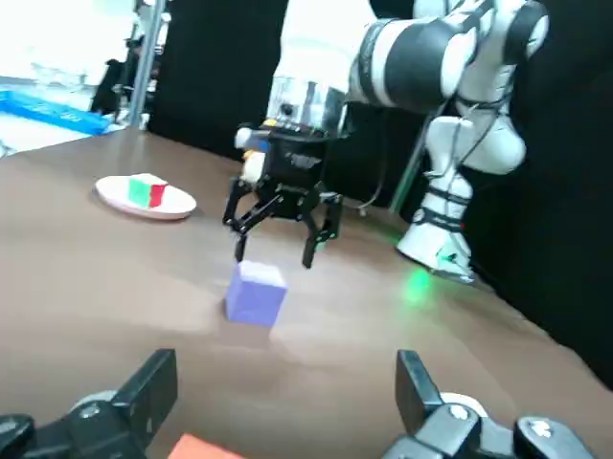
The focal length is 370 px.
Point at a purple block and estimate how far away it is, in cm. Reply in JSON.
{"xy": [259, 289], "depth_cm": 45.0}
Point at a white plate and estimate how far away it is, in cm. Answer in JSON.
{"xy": [177, 206], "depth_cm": 75.3}
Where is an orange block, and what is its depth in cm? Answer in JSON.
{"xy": [194, 445], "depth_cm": 22.0}
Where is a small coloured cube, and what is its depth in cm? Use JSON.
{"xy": [146, 190], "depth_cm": 69.1}
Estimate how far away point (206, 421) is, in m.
0.315
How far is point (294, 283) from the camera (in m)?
0.635
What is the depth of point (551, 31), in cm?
103.9
